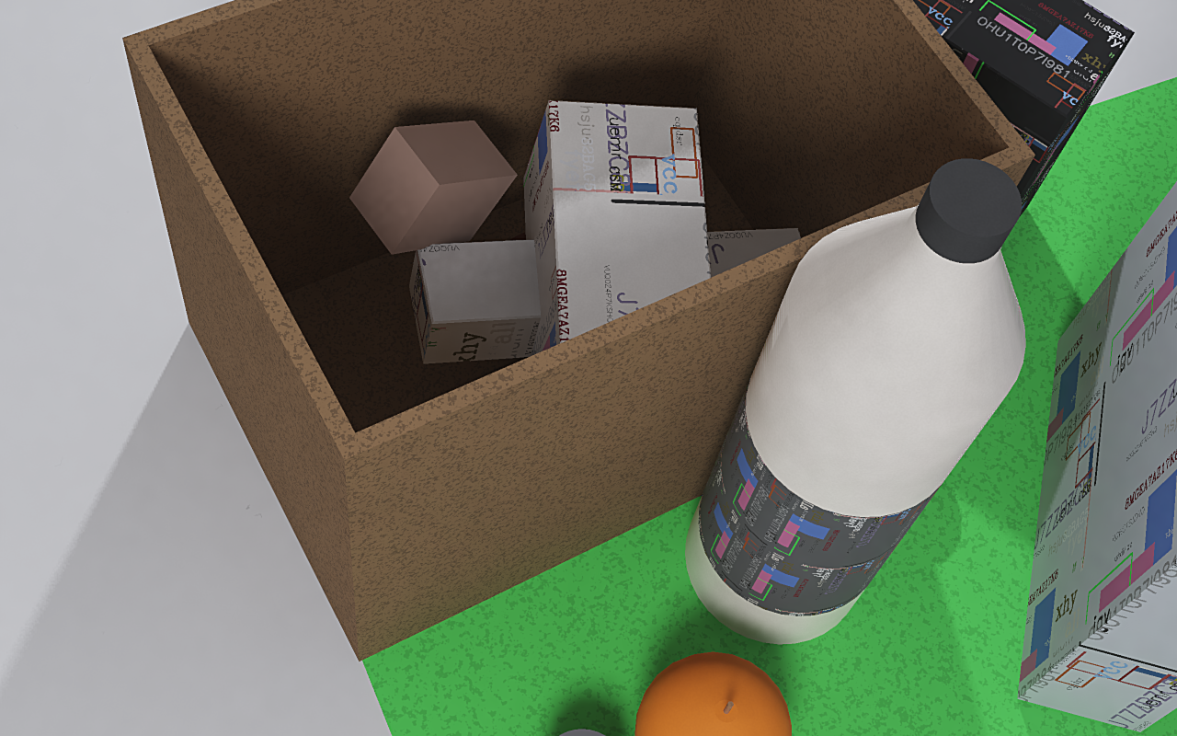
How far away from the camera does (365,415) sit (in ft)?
2.58

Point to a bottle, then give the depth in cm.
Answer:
[860, 407], 55.2 cm

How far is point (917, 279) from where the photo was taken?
523 millimetres

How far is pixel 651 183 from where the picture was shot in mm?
706

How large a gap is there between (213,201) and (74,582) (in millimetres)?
244

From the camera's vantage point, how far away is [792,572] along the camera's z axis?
67.8 cm

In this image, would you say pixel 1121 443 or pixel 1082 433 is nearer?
pixel 1121 443

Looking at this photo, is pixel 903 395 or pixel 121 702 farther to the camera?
pixel 121 702

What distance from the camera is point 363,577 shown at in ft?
2.10

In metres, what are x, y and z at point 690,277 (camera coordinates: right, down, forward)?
(0.044, -0.040, 0.693)

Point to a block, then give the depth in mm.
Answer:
[432, 185], 690 mm

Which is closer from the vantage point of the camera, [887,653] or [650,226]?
[650,226]

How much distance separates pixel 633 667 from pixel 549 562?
6.3cm

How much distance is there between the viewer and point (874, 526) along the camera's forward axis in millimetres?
630

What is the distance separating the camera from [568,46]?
759 millimetres

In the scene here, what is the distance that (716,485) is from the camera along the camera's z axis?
0.69 m

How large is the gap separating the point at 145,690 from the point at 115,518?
86 mm

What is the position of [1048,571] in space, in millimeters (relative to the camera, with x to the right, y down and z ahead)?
(220, 97, 758)

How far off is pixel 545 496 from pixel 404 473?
11.1 cm
